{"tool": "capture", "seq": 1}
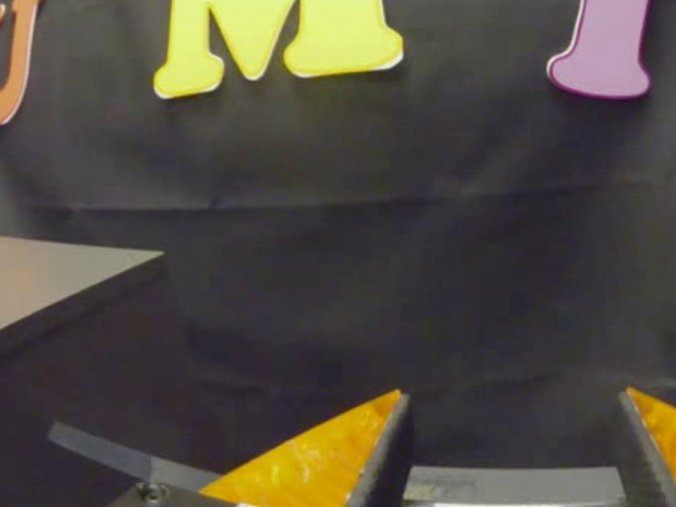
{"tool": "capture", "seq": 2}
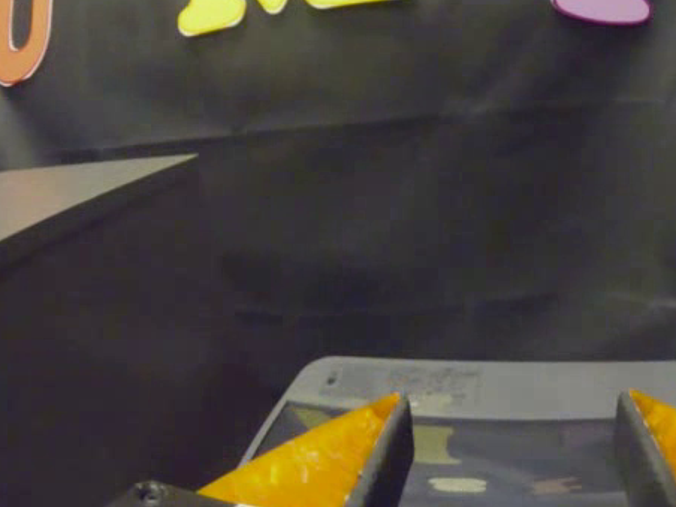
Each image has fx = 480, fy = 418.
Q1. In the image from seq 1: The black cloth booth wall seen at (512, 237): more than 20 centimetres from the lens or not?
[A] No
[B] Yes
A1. [B] Yes

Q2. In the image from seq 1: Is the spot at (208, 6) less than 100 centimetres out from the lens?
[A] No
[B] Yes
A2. [B] Yes

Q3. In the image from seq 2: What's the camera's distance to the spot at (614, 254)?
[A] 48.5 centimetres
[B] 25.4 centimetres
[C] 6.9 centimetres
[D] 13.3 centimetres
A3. [A] 48.5 centimetres

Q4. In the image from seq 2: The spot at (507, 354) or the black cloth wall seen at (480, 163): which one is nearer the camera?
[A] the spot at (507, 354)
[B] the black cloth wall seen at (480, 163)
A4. [B] the black cloth wall seen at (480, 163)

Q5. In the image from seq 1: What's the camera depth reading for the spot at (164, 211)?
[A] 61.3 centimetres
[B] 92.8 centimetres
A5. [A] 61.3 centimetres

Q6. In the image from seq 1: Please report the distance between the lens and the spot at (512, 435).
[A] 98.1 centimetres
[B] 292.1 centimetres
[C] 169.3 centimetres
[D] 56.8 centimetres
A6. [D] 56.8 centimetres

